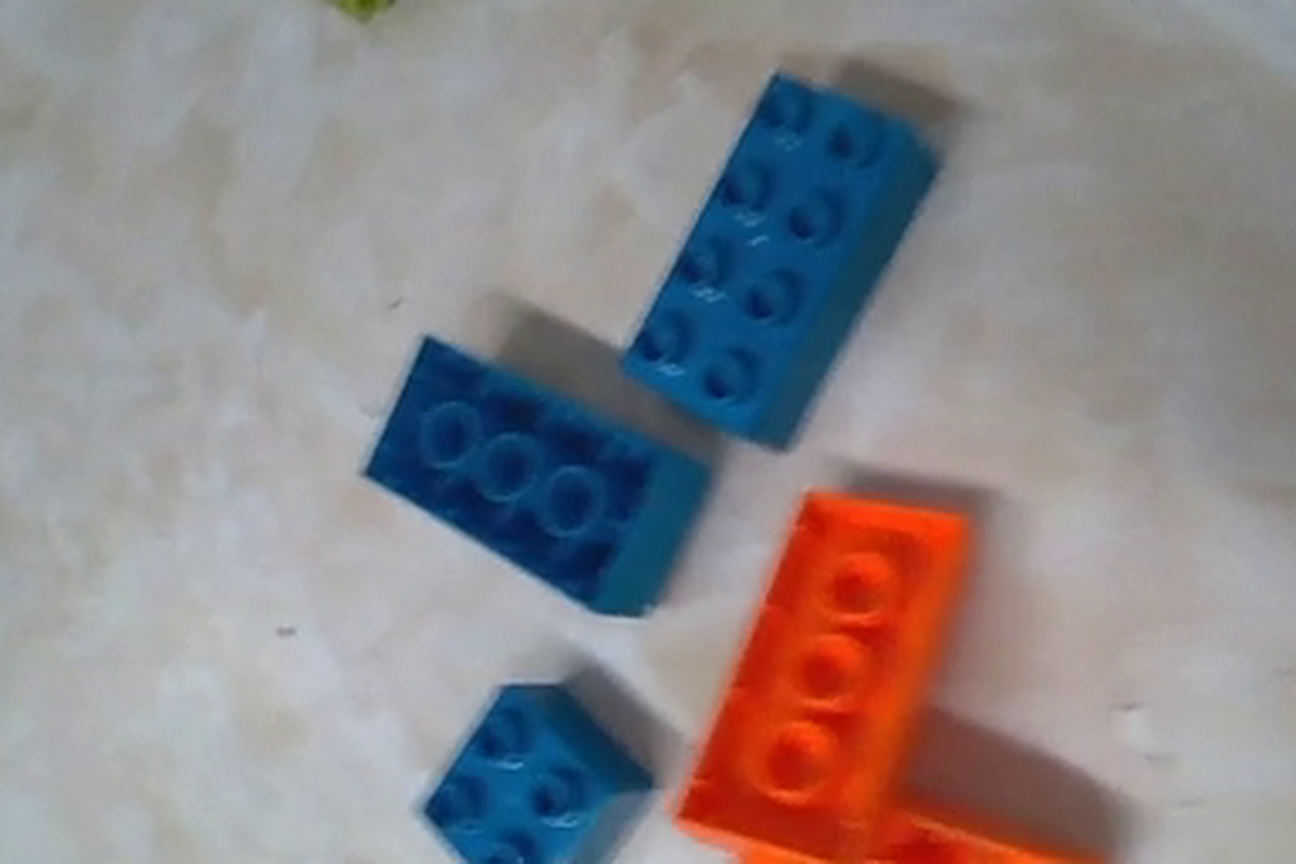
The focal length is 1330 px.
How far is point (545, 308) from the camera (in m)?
0.285
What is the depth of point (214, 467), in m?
0.317
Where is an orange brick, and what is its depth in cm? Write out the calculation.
Pixel: (804, 747)
Opposite edges: (763, 851), (905, 508)
Apparent size = √((905 − 763)² + (851 − 508)²) = 371 px
True size ≈ 6.4 cm
Distance from the camera = focal length × true size ÷ apparent size = 1330 × 6.4 ÷ 371 = 22.9 cm
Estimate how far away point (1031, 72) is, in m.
0.248
